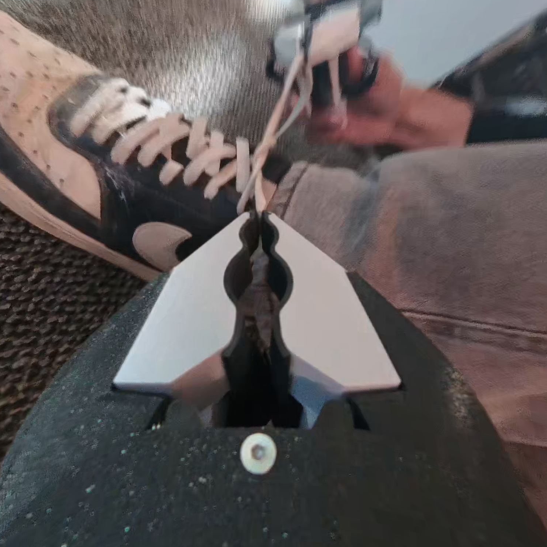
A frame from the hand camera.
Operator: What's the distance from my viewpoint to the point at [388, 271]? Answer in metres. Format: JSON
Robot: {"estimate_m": 0.141}
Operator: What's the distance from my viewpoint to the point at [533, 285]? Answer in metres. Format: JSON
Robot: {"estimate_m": 0.114}
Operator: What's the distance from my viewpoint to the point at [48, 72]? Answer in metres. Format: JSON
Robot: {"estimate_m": 0.156}
